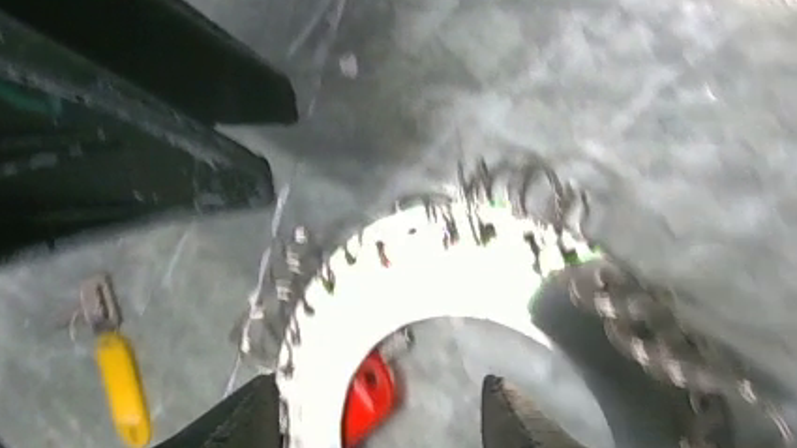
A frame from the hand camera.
If the yellow key at (113, 351) were nudged slightly to the right in the image, would the gap between it and the red tag at (372, 403) in the photo shrink?
=> yes
If the yellow key at (113, 351) and the red tag at (372, 403) traded places in a tray, with the yellow key at (113, 351) moving to where the red tag at (372, 403) is, which way in the image would the yellow key at (113, 351) move, left or right?
=> right
